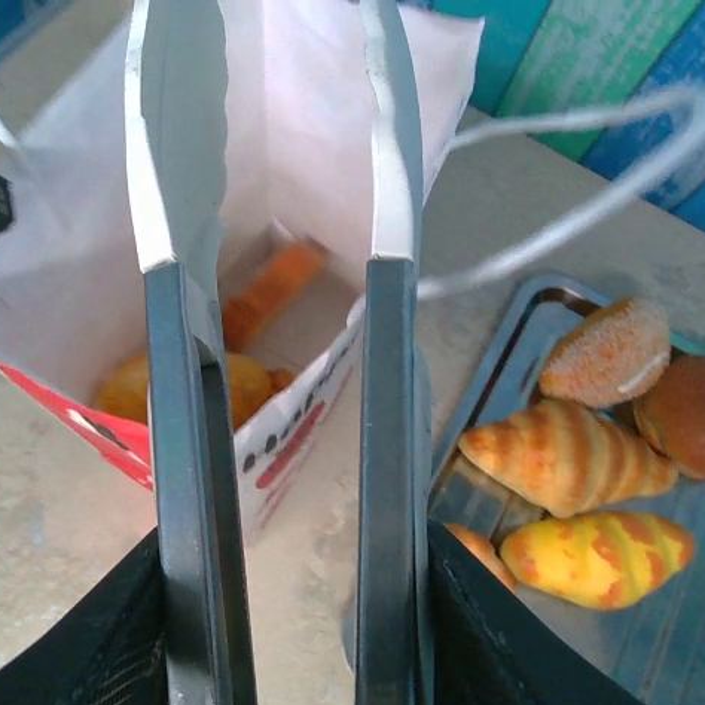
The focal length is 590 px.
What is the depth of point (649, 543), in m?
0.377
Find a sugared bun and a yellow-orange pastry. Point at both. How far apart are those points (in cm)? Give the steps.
Sugared bun: pixel (610, 360), depth: about 41.0 cm
Yellow-orange pastry: pixel (567, 460), depth: about 38.5 cm
Difference in the image plane: about 7.8 cm
Depth difference = 41.0 - 38.5 = 2.5 cm
Straight-line distance = sqrt(difference in the image plane^2 + depth difference^2) = sqrt(7.8^2 + 2.5^2) = 8.2 cm
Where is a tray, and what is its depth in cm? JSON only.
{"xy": [683, 650], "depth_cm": 39.1}
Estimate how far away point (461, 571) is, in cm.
7.4
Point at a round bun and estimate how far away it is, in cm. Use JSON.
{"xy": [702, 412], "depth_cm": 40.6}
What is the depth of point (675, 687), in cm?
38.3
